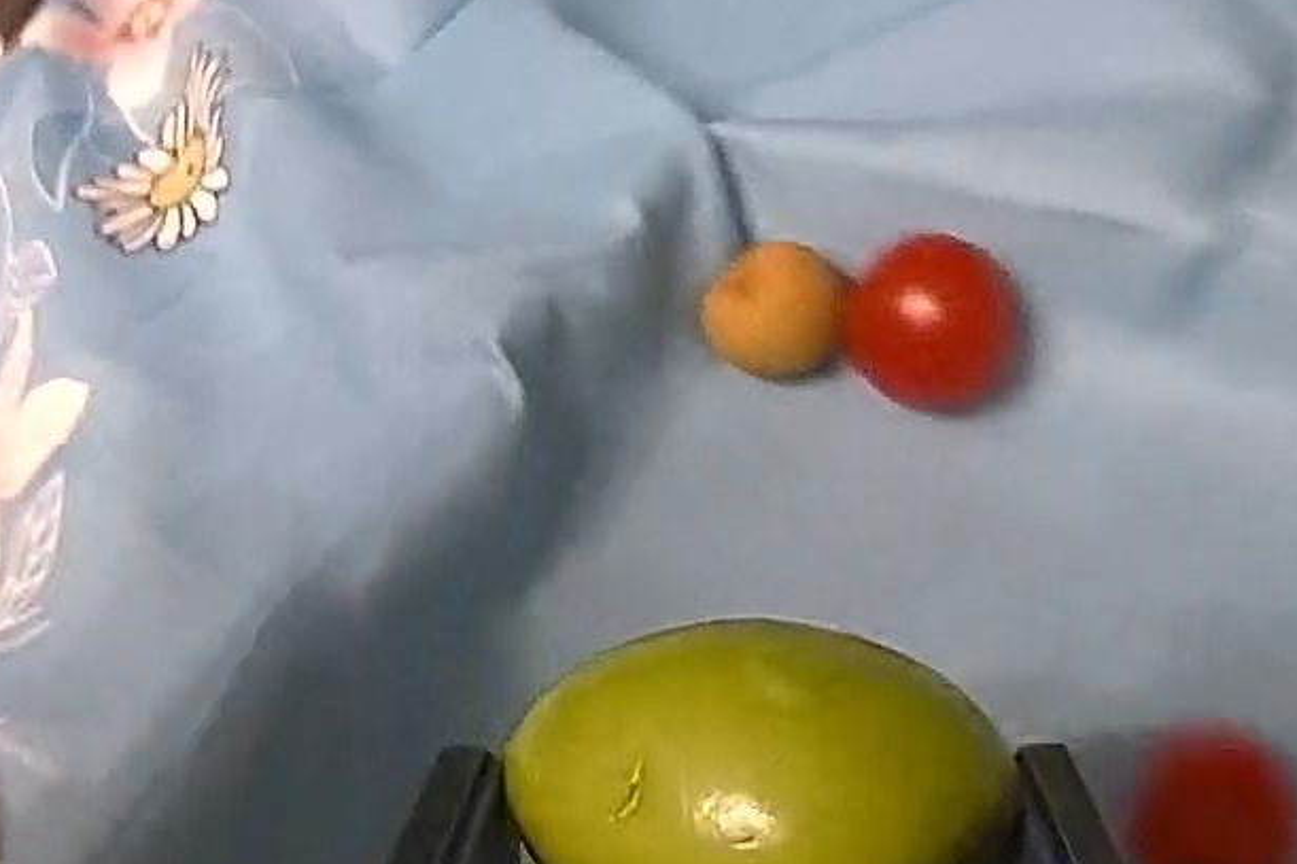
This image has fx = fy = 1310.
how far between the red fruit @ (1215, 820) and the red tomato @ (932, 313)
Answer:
10.4 cm.
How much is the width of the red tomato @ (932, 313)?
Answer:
3.3 cm.
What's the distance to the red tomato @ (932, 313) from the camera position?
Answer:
23.3 cm.
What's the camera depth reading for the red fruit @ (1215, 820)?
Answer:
16.9 cm.
